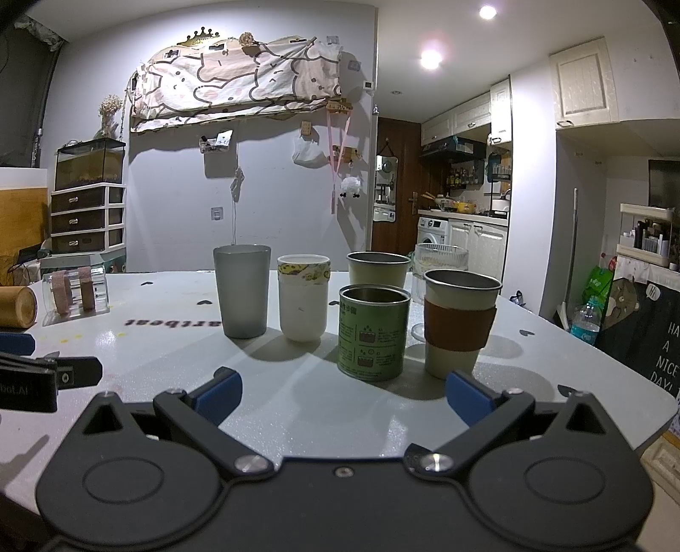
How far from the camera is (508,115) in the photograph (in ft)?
5.616

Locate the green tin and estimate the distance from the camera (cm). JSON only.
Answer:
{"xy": [373, 331], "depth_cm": 29.9}

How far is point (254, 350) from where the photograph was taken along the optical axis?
0.364 m

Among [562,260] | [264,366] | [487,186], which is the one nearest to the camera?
[264,366]

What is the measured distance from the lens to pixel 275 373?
31.7 cm

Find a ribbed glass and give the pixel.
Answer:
(440, 259)

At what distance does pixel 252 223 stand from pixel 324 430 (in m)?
1.208

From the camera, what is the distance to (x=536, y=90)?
136.4 cm

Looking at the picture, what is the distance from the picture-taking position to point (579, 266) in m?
1.541

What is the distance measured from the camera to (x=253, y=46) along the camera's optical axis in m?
1.038

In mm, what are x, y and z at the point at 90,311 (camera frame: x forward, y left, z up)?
(425, 456, -29)

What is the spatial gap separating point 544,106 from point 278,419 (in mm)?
2043

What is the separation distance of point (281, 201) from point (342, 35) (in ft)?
2.851

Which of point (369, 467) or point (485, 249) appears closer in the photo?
point (369, 467)

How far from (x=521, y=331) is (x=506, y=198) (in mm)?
1971

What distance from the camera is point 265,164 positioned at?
1.237m

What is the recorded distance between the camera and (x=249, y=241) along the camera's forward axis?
4.330ft

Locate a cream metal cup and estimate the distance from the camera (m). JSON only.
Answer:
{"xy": [378, 269], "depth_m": 0.373}

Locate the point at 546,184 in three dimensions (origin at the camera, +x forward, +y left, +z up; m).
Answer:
(1.477, -1.147, 0.637)
